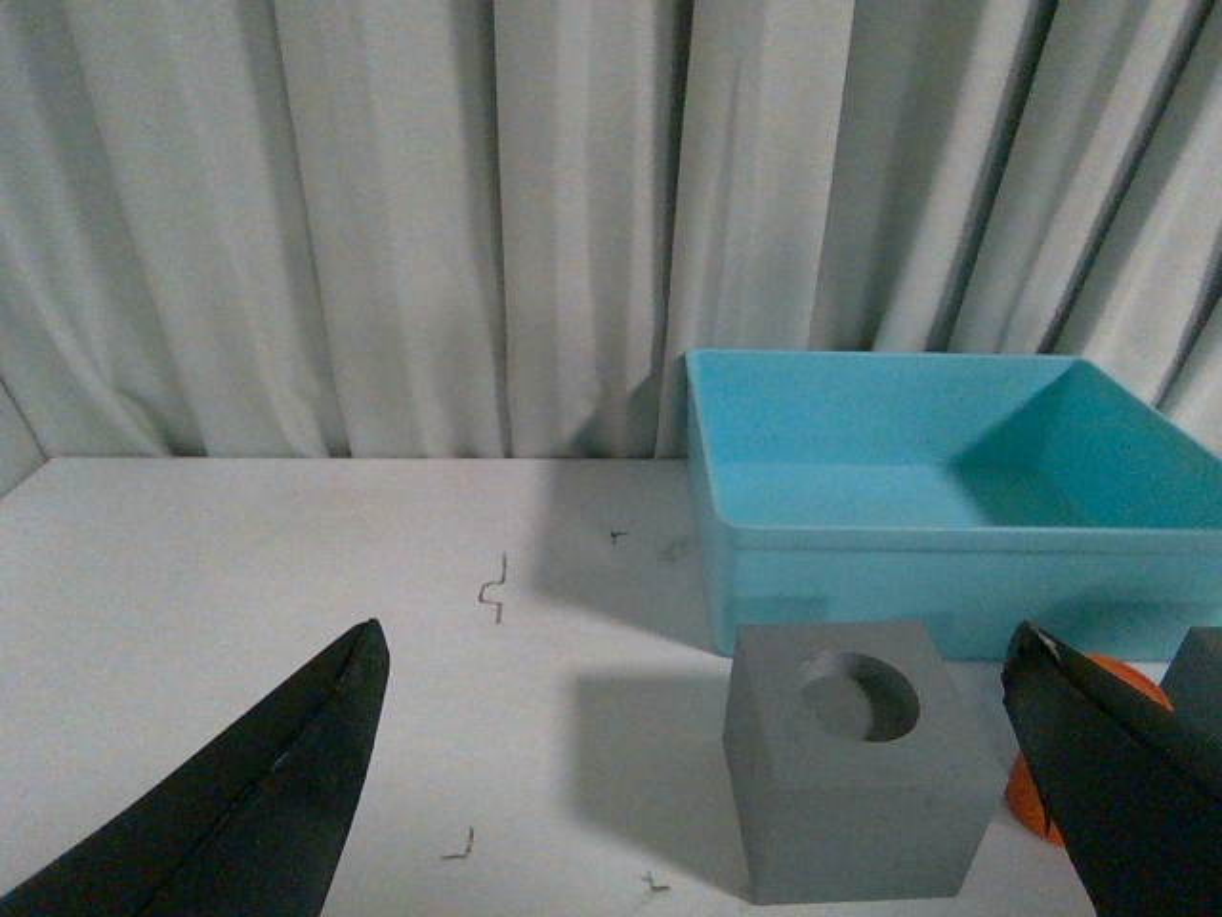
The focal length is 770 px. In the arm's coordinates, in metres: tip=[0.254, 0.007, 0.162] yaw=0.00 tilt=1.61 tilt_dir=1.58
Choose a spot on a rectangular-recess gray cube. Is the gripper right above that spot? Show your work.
Rectangular-recess gray cube: pixel (1203, 673)
Where the gripper would land: below the image
Error right in the image ~ 0.281 m
Error up in the image ~ 0.195 m
Image right, in the arm's axes = (cos(yaw), sin(yaw)) = (cos(0.00), sin(0.00)) = (1.000, 0.000)
Image up, in the arm's axes = (-sin(yaw), cos(yaw)) = (0.000, 1.000)
Move = error right * image right + error up * image up = 0.281 * (1.000, 0.000) + 0.195 * (0.000, 1.000) = (0.281, 0.195) m
New position = tip + move = (0.254, 0.007) + (0.281, 0.195) = (0.535, 0.202) m
Length of the move = sqrt(0.281**2 + 0.195**2) = 0.342 m
Lined up (within 0.02 m)? 0.342 >= 0.02, so no
